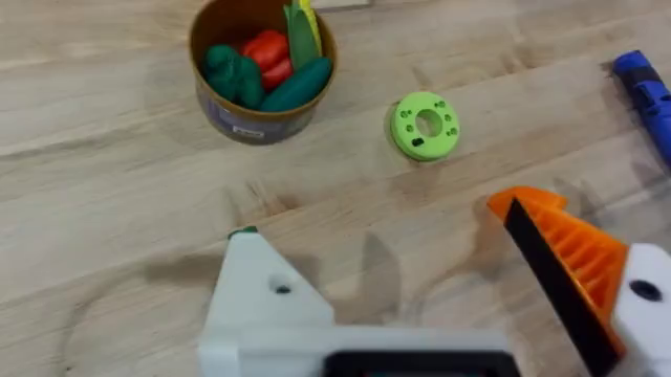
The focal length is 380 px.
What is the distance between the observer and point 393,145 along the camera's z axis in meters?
0.479

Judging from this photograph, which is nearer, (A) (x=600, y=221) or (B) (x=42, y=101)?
(B) (x=42, y=101)

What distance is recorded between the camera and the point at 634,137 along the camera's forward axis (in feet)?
1.922

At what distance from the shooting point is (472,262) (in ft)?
1.533

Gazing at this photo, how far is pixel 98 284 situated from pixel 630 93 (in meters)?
0.762

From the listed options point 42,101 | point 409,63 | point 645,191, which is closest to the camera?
point 42,101

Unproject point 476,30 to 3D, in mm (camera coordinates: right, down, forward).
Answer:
(210, -236, 558)

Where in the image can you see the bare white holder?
(262, 304)

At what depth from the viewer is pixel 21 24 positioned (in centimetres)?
40.3

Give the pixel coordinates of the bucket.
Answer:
(262, 68)

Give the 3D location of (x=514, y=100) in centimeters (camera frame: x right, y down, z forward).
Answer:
(25.9, -13.2, 54.4)

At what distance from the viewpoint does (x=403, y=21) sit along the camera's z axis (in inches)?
20.85

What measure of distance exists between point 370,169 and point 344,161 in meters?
0.034

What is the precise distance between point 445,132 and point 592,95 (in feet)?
0.950

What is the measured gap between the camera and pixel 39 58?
39.8 centimetres

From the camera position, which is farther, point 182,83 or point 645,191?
point 645,191

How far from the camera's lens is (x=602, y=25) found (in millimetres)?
629

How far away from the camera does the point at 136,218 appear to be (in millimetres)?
385

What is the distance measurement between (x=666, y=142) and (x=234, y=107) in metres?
0.629
